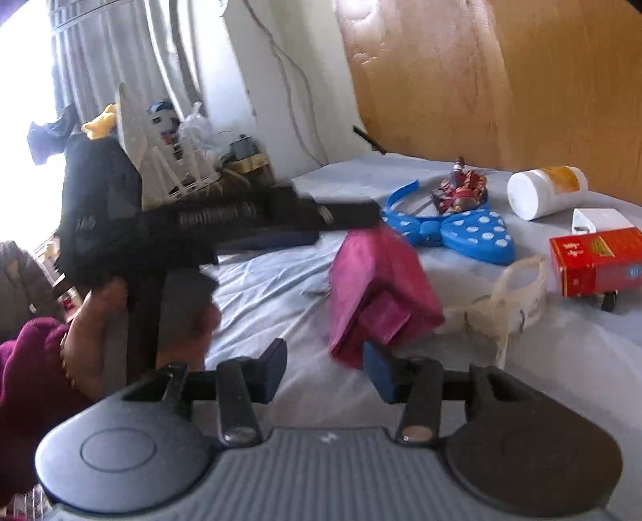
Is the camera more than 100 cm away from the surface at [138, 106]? no
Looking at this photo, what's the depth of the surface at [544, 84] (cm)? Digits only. 26.3
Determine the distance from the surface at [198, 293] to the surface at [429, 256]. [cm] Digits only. 18.5
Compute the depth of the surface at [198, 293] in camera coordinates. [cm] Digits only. 14.3
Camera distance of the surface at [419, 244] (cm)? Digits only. 26.3
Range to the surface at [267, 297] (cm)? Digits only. 25.9
